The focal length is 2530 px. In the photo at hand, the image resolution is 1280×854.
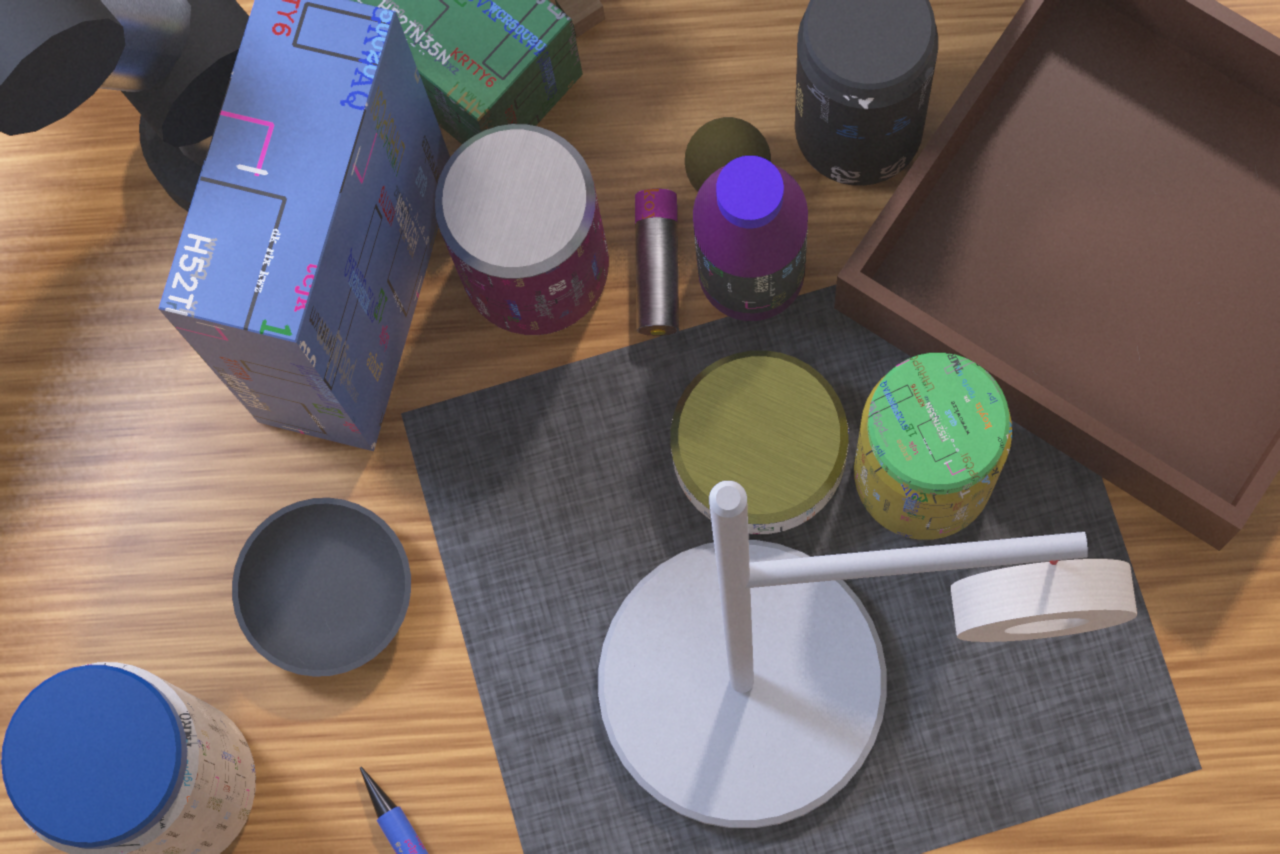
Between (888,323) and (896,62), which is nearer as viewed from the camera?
(896,62)

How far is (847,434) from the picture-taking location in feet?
3.957

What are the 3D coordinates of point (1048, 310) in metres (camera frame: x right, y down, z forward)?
(0.200, -0.057, 1.244)

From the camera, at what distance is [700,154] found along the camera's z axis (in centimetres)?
123.4

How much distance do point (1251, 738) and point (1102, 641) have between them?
0.270ft

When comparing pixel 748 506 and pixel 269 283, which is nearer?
pixel 269 283

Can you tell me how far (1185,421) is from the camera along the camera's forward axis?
122.8cm

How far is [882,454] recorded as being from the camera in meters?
1.117

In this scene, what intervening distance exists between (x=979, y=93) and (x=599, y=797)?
38.2 centimetres

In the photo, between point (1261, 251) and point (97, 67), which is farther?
point (1261, 251)

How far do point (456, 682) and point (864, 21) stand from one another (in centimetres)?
36.8

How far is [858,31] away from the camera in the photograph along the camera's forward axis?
3.737ft

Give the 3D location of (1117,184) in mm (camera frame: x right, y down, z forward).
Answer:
(237, -120, 1257)

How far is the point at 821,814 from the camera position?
1198 millimetres

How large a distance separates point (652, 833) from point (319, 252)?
335 millimetres

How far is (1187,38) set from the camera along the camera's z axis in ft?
4.120

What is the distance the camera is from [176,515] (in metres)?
1.246
